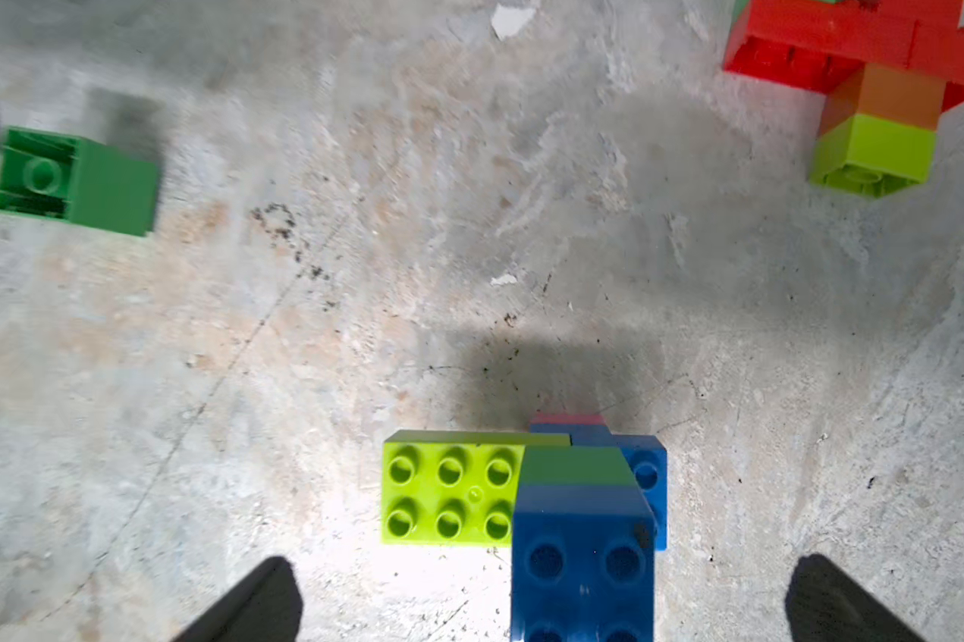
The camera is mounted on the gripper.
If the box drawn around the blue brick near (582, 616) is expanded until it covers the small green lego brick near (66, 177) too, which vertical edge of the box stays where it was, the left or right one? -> right
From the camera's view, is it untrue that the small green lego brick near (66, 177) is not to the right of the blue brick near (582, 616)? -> no
